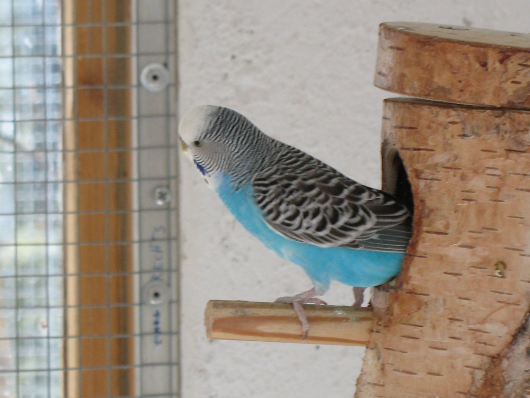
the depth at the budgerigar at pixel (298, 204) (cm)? 38 cm
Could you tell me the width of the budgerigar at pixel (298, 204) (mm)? 43 mm
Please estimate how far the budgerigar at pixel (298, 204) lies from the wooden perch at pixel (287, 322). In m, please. 0.05 m
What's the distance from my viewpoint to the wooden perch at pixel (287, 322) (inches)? 15 in
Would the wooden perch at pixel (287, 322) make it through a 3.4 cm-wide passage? Yes
